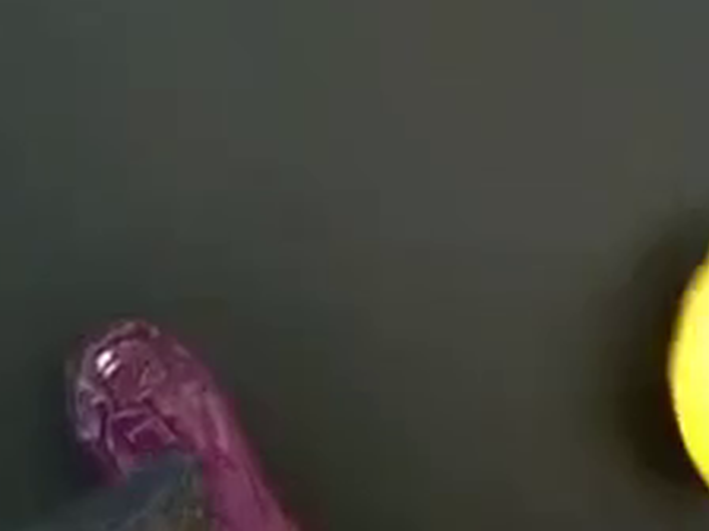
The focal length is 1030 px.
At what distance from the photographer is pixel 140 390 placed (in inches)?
5.96

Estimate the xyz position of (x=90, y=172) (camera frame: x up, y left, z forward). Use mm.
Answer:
(14, 40, 164)

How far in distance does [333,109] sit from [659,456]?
8.7 centimetres

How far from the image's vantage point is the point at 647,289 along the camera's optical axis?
189 millimetres

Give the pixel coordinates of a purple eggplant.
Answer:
(178,434)

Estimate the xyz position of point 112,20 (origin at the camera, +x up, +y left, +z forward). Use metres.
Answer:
(0.038, 0.037, 0.166)

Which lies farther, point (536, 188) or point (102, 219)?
point (536, 188)

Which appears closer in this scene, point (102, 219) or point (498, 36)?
point (102, 219)

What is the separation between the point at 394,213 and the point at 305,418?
1.49 inches

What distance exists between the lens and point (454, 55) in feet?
0.595

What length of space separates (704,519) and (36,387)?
0.400ft

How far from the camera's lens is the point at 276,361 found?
16.9 centimetres

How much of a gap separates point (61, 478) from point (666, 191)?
0.389ft

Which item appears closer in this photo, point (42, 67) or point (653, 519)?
point (42, 67)

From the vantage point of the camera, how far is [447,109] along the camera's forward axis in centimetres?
18.0

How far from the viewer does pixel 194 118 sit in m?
0.168

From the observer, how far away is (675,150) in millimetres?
193

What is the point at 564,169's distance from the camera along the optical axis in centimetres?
18.6
